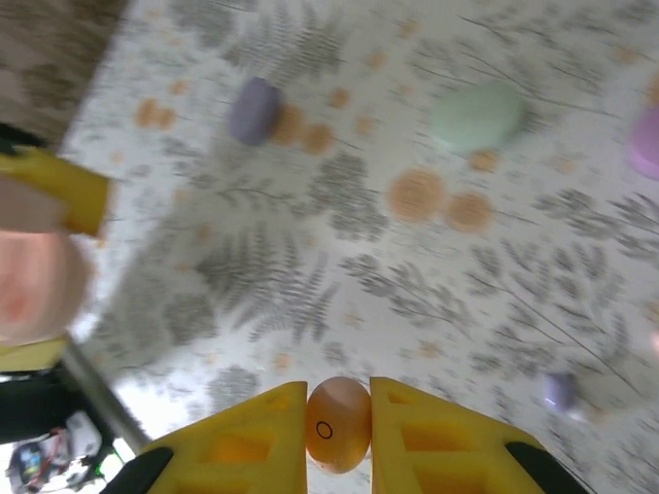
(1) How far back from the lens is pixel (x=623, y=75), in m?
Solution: About 0.25 metres from the camera.
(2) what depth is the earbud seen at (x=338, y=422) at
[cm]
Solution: I'd say 8 centimetres.
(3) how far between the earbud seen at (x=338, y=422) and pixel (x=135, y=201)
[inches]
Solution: Approximately 18 inches.
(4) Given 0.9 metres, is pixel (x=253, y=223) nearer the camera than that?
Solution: yes
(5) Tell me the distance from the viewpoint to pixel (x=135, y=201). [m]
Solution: Somewhere near 0.46 metres.
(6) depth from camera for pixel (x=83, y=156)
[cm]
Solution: 53 centimetres.
